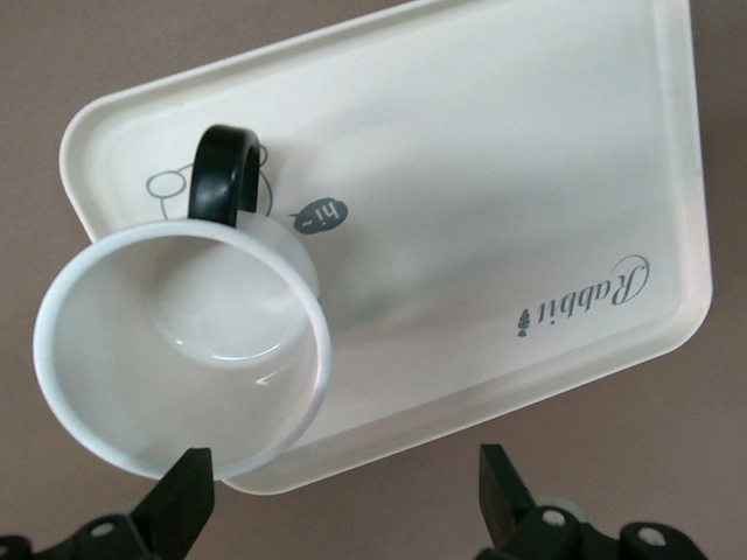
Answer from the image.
**Question:** Where should a text box go to avoid covering the cup, right or left?
**Answer:** Right.

**Question:** From the camera's view, is it false that the cup is to the left of the gripper?
**Answer:** No.

**Question:** Someone sees this photo directly on a screen. Which half, left or right, should they look at to find the part of the tray seen at (501, 175)?
**Answer:** Right.

